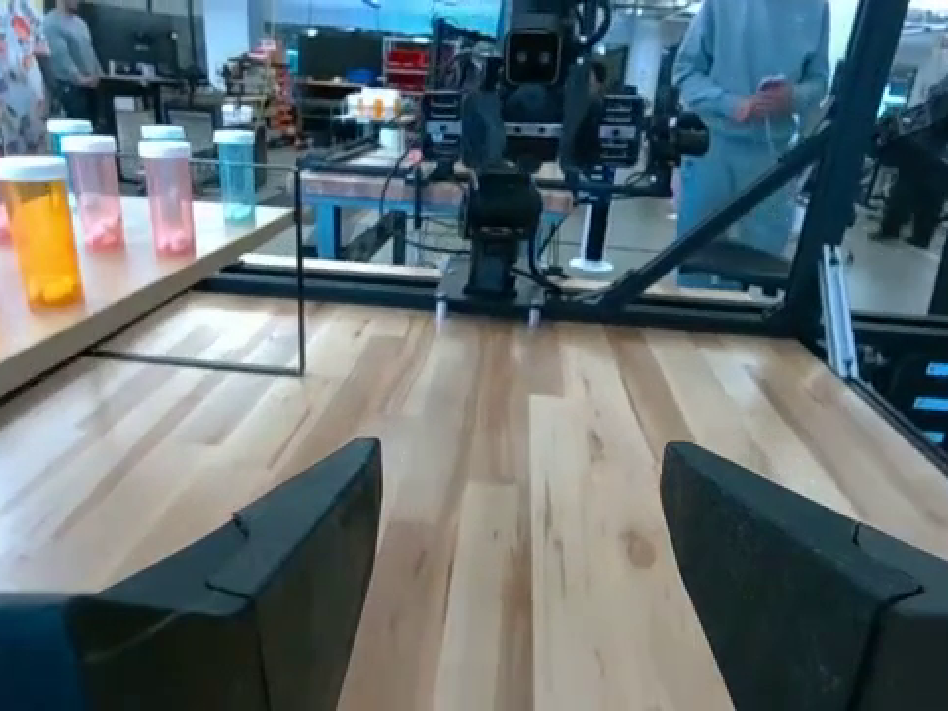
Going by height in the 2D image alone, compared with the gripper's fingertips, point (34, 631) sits lower.
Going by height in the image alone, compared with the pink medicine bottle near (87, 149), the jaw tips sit lower.
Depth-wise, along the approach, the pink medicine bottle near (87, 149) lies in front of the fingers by 275 mm.
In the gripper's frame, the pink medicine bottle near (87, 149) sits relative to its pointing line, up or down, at 46 mm up.
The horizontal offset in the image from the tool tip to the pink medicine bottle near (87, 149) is 228 mm left.
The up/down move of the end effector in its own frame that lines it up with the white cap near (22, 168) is 41 mm up.
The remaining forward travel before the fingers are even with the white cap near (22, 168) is 175 mm.
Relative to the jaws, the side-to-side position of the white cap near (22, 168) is 198 mm left.
